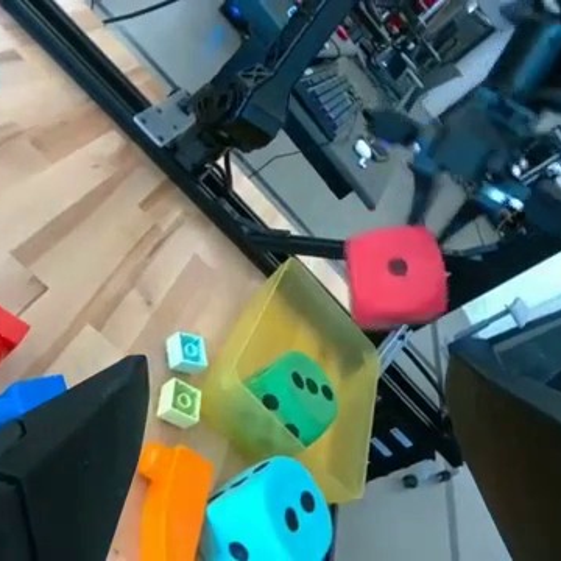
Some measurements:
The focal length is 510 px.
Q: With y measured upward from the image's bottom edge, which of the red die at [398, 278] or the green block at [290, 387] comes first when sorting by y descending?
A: The red die.
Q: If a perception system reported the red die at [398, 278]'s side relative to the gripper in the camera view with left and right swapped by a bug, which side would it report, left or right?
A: Left.
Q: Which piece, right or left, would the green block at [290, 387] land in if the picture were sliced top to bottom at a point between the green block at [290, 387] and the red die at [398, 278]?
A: Left.
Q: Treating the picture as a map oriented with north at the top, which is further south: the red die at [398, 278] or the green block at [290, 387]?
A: The green block.
